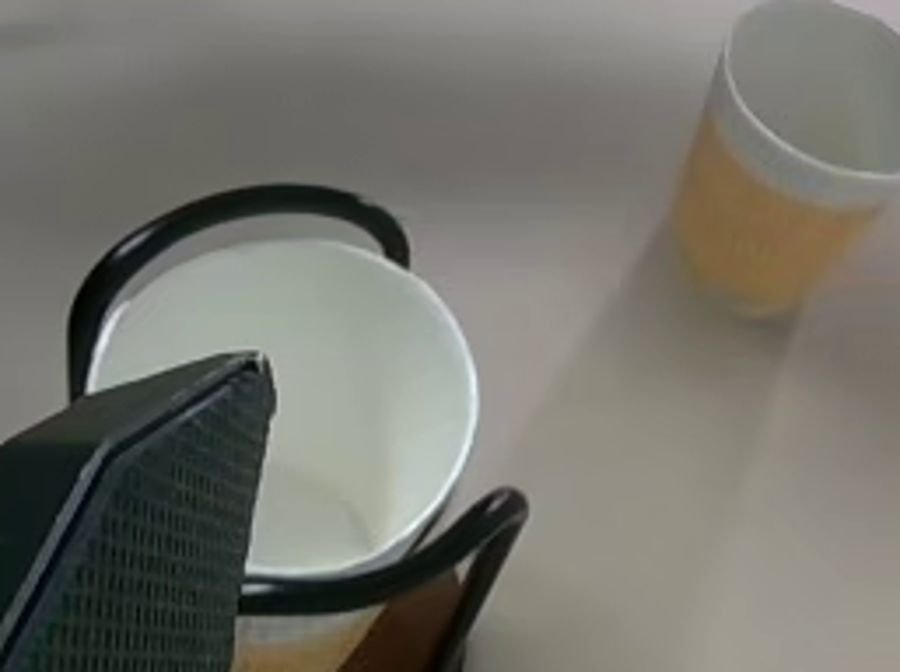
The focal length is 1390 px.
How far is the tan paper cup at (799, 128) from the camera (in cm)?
43.6
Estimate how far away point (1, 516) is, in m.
0.074
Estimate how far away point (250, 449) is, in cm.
10.2
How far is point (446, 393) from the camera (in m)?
0.263
